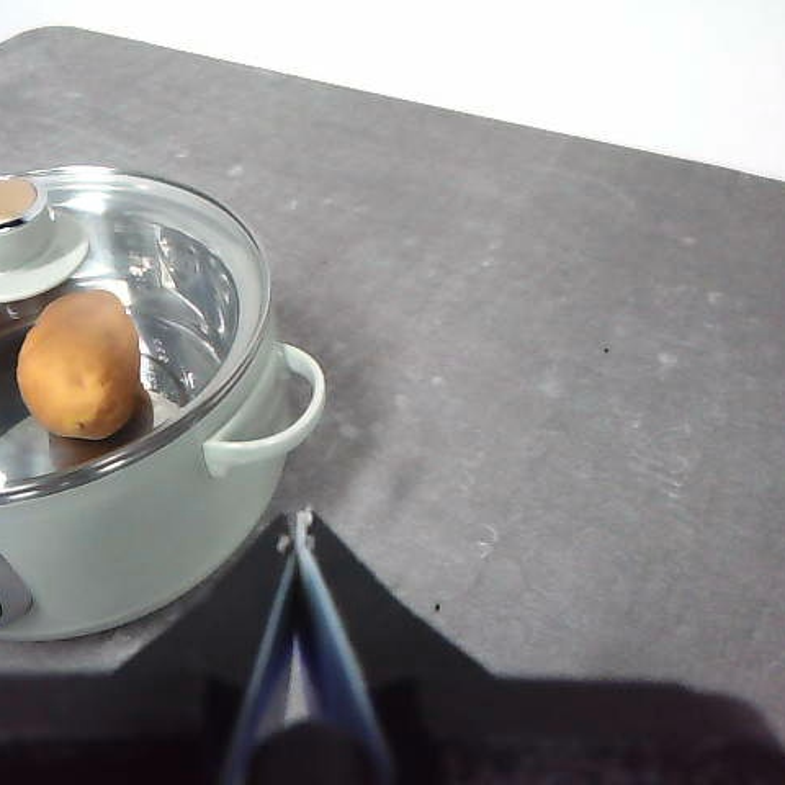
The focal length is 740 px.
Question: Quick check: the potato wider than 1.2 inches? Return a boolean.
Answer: True

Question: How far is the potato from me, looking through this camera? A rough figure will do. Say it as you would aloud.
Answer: Fifteen inches.

